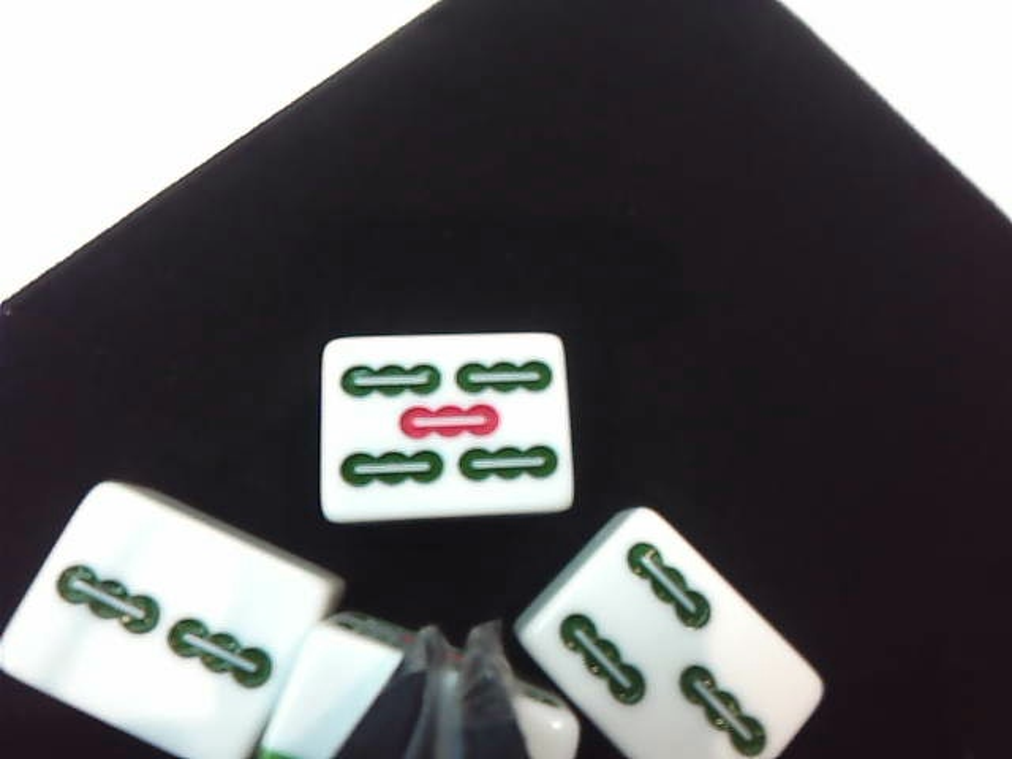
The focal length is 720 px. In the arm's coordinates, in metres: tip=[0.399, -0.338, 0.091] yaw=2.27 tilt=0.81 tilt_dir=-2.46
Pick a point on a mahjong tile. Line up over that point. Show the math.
Mahjong tile: at (445, 426)
Where the gripper would land: (465, 648)
Error right in the picture ≈ -0.005 m
Error up in the picture ≈ 0.038 m
Picture right, in the arm's axes = (cos(yaw), sin(yaw)) = (cos(2.27), sin(2.27)) = (-0.644, 0.765)
Picture up, in the arm's axes = (-sin(yaw), cos(yaw)) = (-0.765, -0.644)
Move = error right * picture right + error up * picture up = -0.005 * (-0.644, 0.765) + 0.038 * (-0.765, -0.644) = (-0.026, -0.028) m
New position = tip + move = (0.399, -0.338) + (-0.026, -0.028) = (0.373, -0.366) m
Length of the move = sqrt((-0.026)^2 + (-0.028)^2) = 0.038 m
Lined up before moving (within 0.02 m)? 0.038 >= 0.02, so no
